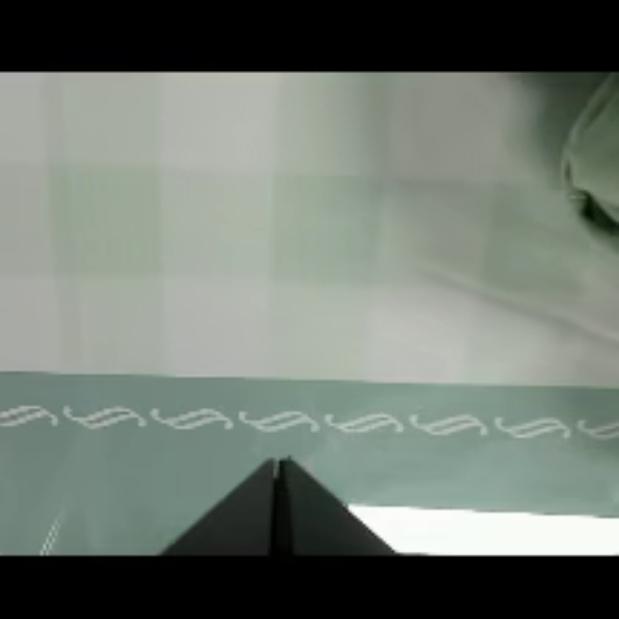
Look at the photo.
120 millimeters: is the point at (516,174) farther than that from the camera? Yes.
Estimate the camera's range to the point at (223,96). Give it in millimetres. 235 millimeters.
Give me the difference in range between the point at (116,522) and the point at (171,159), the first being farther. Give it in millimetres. 52 millimeters.
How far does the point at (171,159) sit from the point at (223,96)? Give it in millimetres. 29 millimeters.
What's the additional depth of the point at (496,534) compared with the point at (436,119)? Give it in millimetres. 67 millimeters.
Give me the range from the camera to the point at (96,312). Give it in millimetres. 259 millimeters.
